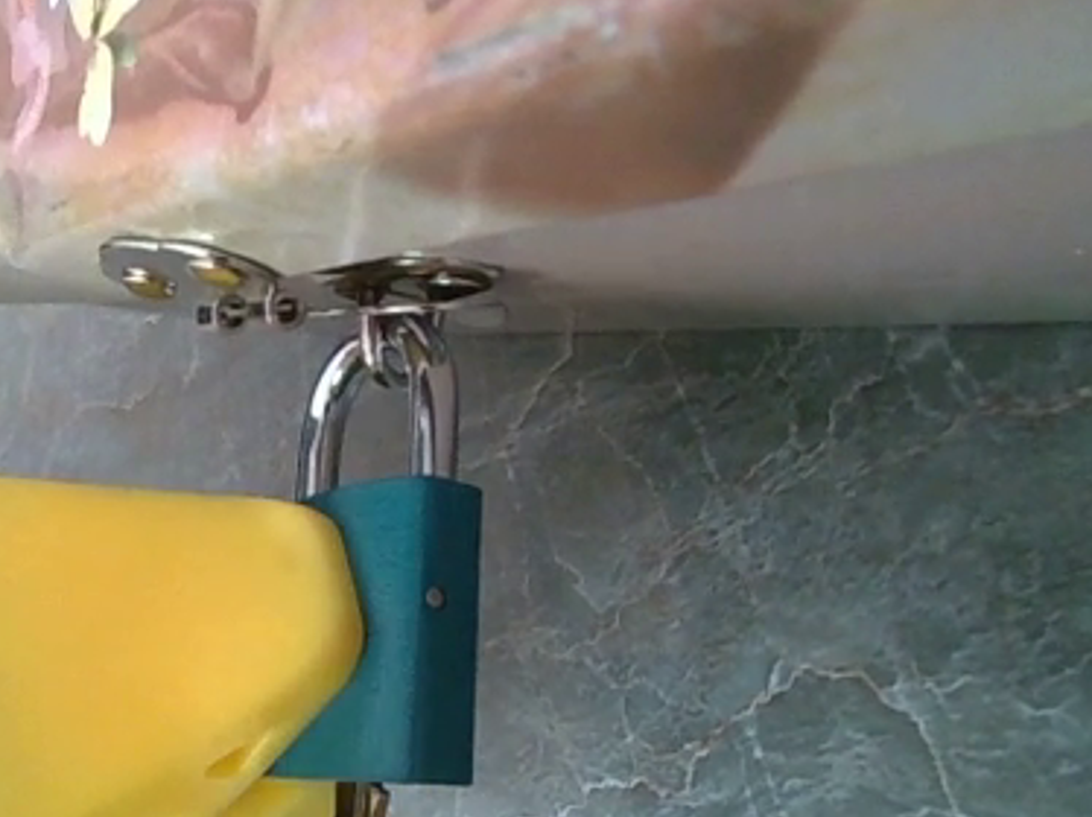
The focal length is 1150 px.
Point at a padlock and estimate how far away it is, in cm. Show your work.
Location: (398, 725)
Edges: (371, 781), (400, 315)
Span in pixels = √((400 - 371)² + (781 - 315)²) = 467 px
Real span ≈ 3.9 cm
Distance from the camera = focal length · real span / span in pixels = 1150 · 3.9 / 467 = 9.6 cm
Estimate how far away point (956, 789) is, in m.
0.114
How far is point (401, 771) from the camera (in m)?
0.090
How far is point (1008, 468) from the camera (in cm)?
11.1
